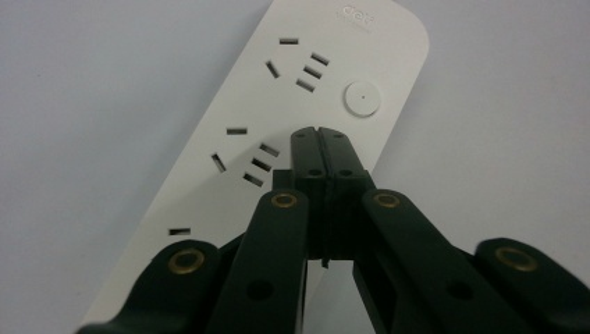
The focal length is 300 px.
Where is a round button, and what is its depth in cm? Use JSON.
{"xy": [362, 99], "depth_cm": 12.1}
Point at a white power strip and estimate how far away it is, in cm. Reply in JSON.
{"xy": [306, 105], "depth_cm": 12.0}
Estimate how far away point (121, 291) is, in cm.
10.3
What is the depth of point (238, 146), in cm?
11.5
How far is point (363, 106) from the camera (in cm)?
12.0
